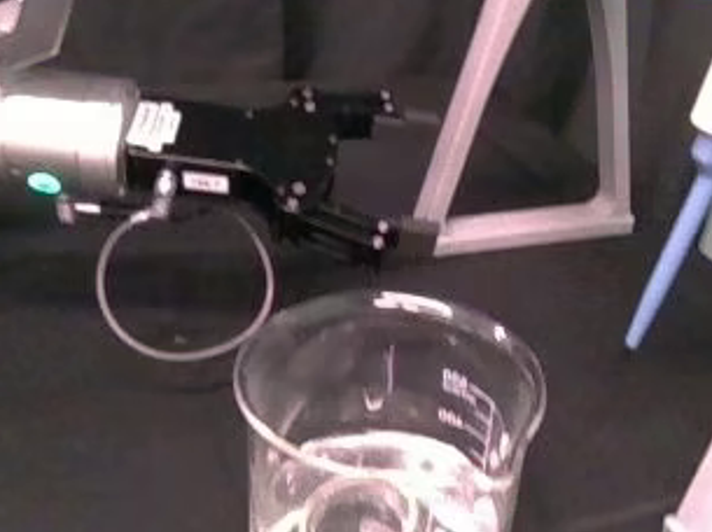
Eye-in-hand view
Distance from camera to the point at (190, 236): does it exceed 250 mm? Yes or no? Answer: Yes
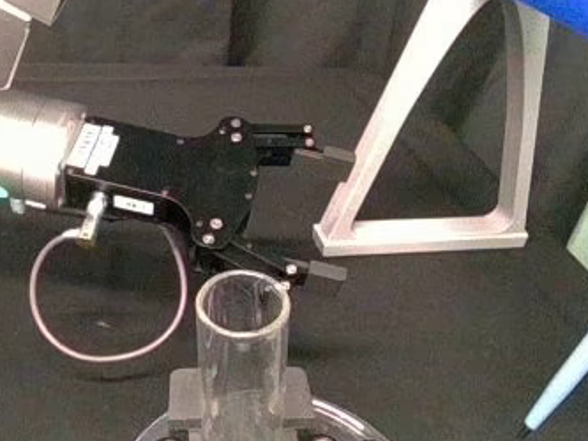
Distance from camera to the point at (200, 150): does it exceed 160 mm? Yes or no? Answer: Yes
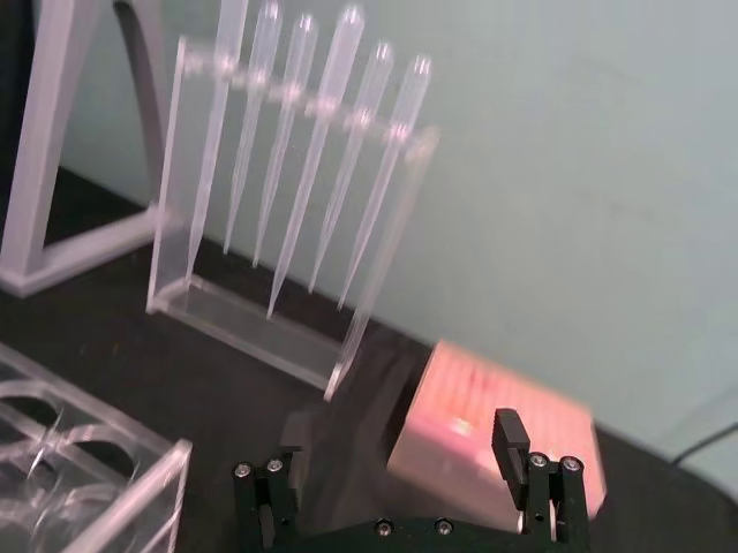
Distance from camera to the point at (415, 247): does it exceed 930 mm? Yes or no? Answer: No
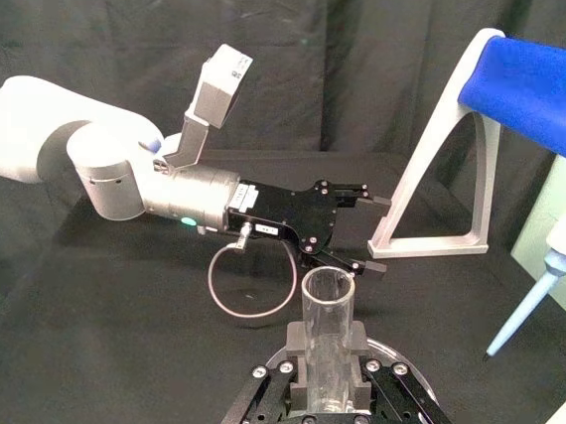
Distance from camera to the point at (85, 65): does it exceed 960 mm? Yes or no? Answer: No
